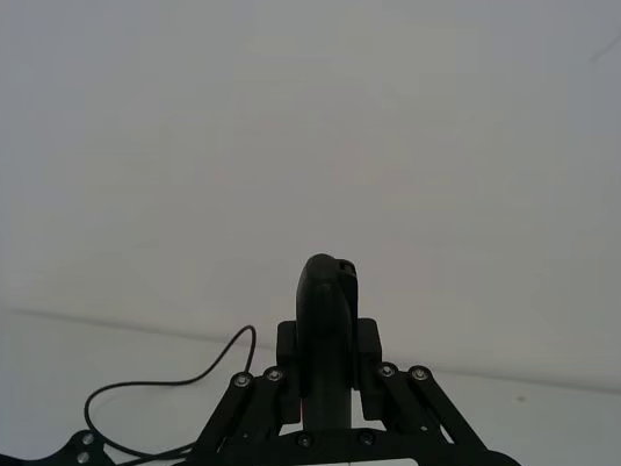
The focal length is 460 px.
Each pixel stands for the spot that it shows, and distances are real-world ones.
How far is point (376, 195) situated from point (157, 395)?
320 mm

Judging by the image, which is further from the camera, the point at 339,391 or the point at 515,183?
the point at 515,183

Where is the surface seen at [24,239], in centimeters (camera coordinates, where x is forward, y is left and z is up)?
(66.0, 41.7, -1.0)

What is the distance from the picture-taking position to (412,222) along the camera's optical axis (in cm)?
50.3

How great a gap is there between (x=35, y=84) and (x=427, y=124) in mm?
486

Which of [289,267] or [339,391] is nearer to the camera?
[339,391]

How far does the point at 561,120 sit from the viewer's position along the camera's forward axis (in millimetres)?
438

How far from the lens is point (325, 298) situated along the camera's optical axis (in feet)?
0.50

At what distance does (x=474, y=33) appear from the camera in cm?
43.8

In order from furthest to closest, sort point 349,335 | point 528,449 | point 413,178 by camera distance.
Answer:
point 413,178 → point 528,449 → point 349,335

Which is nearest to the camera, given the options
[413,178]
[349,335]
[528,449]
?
[349,335]

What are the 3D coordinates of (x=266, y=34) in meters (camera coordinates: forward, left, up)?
(0.485, 0.047, 0.210)

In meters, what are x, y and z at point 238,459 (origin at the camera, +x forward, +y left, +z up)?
(0.106, 0.017, -0.054)

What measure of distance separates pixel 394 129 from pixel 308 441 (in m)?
0.41

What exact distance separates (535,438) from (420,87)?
1.150 ft

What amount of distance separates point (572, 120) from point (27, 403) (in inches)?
24.54

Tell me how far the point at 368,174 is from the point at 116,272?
37.8cm

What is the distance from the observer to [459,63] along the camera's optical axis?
44.8 cm

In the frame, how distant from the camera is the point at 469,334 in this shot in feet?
1.73

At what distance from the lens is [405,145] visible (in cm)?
48.0

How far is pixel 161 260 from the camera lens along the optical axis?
608mm

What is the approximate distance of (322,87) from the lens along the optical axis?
1.596 feet

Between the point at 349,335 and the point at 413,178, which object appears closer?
the point at 349,335
